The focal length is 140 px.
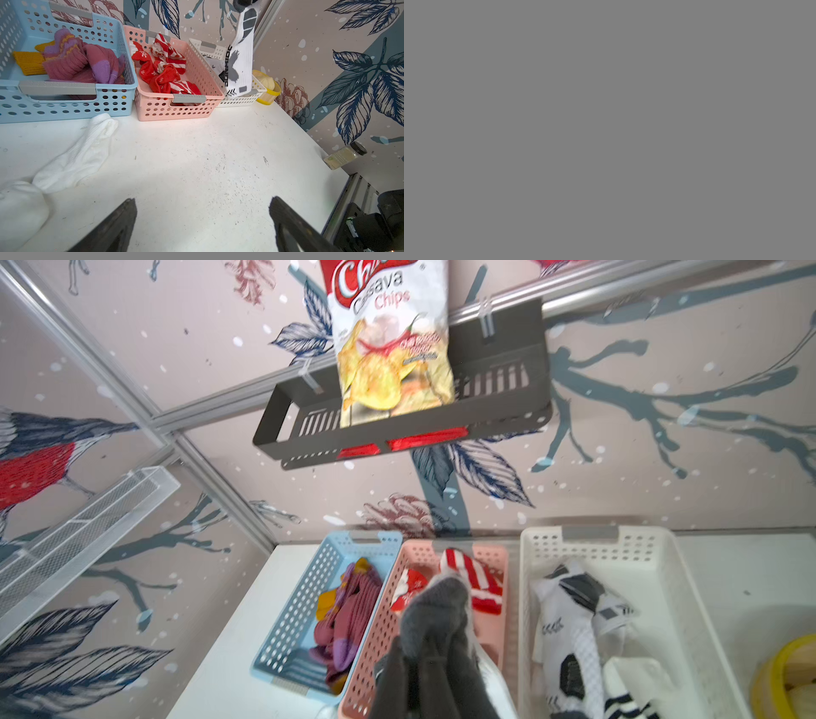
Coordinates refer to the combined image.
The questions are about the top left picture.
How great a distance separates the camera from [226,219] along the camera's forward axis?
256mm

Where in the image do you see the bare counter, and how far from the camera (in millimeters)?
[197, 152], 324 millimeters

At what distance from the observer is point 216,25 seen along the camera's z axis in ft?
2.230

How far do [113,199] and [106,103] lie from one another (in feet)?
0.524

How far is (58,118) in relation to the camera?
9.75 inches

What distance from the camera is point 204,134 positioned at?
14.60 inches

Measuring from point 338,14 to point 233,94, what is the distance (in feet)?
1.814

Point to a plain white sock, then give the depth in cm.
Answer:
[80, 155], 21.3 cm

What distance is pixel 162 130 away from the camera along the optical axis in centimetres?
32.8

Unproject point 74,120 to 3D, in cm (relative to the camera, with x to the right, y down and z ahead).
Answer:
(-23.5, -0.5, 26.4)

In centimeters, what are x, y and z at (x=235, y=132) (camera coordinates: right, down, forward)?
(10.4, 2.5, 42.7)

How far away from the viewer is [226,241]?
0.234 m

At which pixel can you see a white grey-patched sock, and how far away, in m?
(240, 55), 0.347 m

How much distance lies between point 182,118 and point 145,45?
0.276 meters

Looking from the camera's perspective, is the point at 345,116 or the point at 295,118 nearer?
the point at 345,116

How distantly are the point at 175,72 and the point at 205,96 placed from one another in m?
0.125

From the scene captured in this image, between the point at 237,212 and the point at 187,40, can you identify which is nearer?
the point at 237,212

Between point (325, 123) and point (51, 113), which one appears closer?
point (51, 113)

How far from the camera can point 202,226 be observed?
23.4 cm

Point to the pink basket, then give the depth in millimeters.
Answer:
(175, 111), 335 millimeters

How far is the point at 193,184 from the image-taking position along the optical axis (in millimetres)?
273

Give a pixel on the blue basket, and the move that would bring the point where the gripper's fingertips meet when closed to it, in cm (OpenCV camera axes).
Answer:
(65, 106), offset (-22.5, -7.6, 14.0)
